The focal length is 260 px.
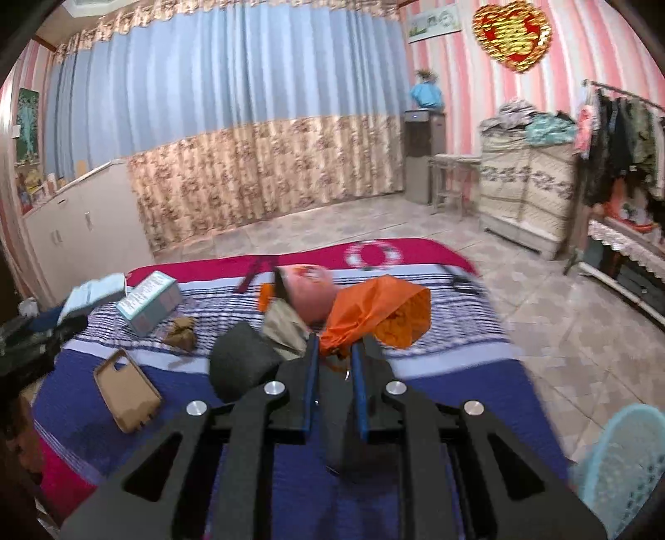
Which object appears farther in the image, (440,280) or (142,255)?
(142,255)

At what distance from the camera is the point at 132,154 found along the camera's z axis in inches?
60.73

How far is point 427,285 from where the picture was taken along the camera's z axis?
35.8 cm

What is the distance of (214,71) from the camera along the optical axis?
1.546 meters

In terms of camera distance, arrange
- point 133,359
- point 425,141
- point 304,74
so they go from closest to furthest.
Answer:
point 133,359 < point 304,74 < point 425,141

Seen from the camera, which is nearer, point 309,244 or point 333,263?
point 333,263

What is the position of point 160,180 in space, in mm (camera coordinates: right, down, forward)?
(-1531, -819, 1785)

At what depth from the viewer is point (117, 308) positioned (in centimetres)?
30.6

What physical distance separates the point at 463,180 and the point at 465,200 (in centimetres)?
20.8

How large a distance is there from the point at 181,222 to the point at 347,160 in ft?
5.822

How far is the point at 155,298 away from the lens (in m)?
0.328

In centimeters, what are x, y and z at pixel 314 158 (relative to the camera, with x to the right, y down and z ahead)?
(-18.7, -114.7, 238.1)

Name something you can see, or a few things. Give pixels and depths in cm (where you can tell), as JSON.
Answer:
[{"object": "teal box", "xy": [148, 300], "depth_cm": 31.9}, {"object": "heart ornament", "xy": [513, 30]}, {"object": "curtain", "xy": [233, 124], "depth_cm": 187.6}]

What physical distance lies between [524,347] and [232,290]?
3.519ft

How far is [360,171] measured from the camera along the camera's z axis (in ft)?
8.637

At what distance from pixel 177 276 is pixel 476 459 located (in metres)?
0.533

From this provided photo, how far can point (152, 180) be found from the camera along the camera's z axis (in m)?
1.743

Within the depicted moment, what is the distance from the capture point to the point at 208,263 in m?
0.467
